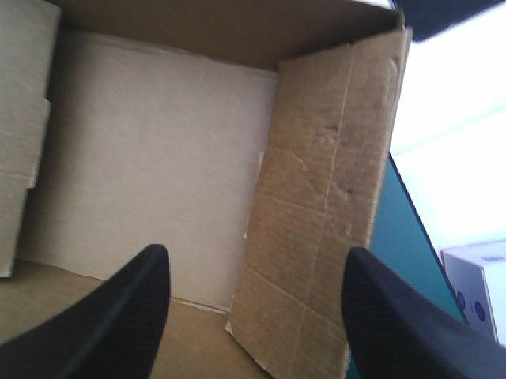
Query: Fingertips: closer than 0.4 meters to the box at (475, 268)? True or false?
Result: True
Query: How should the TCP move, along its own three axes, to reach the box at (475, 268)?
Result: Right: 0.189 meters, down: 0.124 meters, forward: 0.184 meters
